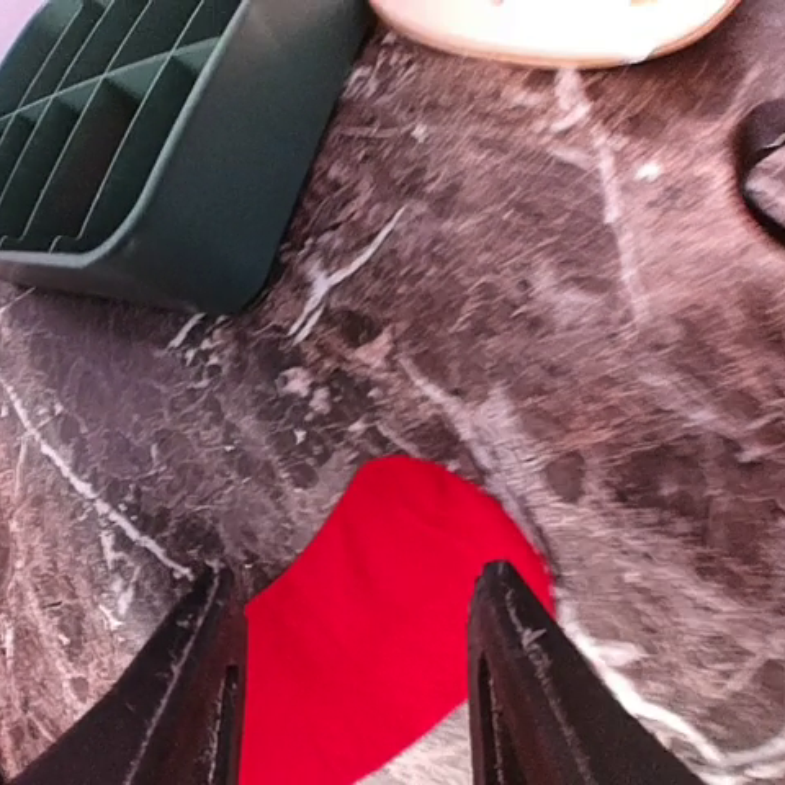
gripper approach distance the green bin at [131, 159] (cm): 19.1
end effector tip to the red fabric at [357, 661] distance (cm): 12.0
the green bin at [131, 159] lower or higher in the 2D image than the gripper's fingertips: higher
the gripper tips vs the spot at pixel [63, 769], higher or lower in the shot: higher
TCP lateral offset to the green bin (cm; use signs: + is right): -10.3
